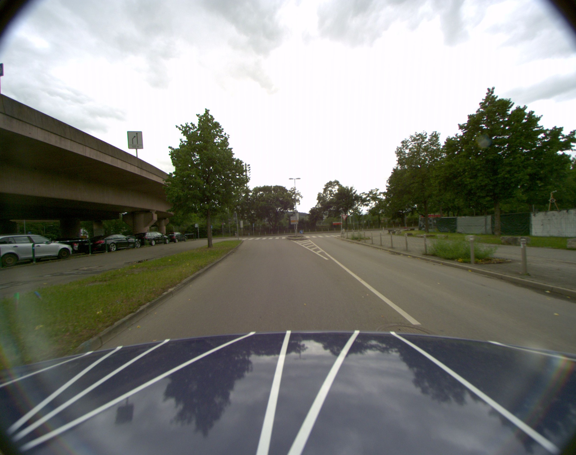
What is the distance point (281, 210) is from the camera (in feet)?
163

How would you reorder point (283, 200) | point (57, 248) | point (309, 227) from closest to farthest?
point (57, 248)
point (283, 200)
point (309, 227)

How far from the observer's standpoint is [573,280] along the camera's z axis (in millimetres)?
5053

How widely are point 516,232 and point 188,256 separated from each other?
952 inches

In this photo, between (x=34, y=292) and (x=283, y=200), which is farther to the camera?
(x=283, y=200)

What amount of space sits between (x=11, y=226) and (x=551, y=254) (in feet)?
173

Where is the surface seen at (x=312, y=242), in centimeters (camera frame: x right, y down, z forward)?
(232, 133, 2052)

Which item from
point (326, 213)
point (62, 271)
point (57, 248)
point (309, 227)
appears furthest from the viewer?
point (309, 227)

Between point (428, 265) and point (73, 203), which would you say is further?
point (73, 203)

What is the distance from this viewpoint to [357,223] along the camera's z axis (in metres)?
59.3

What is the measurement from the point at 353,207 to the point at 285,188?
1871 cm

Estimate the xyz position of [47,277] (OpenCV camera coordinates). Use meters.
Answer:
(-9.04, 1.79, 7.56)

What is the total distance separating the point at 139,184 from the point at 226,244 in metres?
12.0

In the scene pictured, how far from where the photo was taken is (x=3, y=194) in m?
11.9

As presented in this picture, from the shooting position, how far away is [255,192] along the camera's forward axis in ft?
170

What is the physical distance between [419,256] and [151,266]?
469 inches

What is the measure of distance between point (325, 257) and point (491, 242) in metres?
11.1

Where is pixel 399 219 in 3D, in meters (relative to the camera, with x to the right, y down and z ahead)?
(33.10, -3.08, 60.97)

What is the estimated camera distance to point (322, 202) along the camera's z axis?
55.8m

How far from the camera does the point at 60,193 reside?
15067mm

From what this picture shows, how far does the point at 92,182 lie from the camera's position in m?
18.0

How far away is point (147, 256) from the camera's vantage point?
12404mm

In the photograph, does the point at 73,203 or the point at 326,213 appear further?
the point at 326,213
